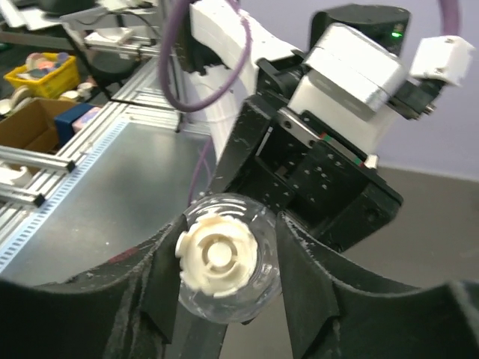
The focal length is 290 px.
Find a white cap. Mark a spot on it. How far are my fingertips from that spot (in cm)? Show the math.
Where the fingertips would meet: at (232, 221), depth ≈ 14.9 cm
White cap: at (217, 250), depth ≈ 11.8 cm
Ahead = object depth − fingertip depth = 11.8 − 14.9 = -3.1 cm
Right of the fingertips ≈ -0.5 cm
Down from the fingertips ≈ 0.8 cm
Total distance = √(ahead² + right² + down²) = √((-3.1)² + (-0.5)² + 0.8²) = 3.2 cm
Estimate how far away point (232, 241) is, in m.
0.12
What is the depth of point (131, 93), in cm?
103.7
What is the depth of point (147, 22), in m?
0.70
